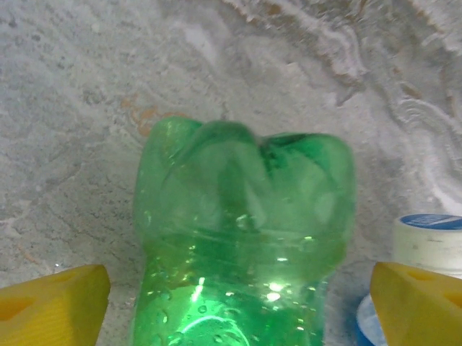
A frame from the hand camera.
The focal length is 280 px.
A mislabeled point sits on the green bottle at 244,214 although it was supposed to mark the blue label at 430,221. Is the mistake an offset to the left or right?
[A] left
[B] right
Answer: [A] left
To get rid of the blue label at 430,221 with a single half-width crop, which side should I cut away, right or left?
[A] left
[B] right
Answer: [B] right
